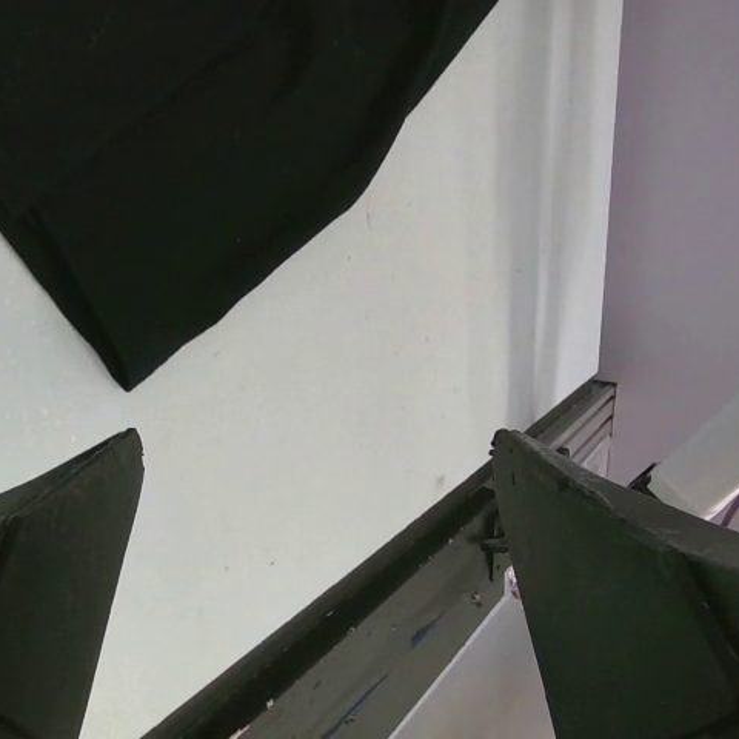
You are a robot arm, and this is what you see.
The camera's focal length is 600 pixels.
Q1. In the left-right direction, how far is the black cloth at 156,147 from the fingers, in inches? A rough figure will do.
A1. 2 left

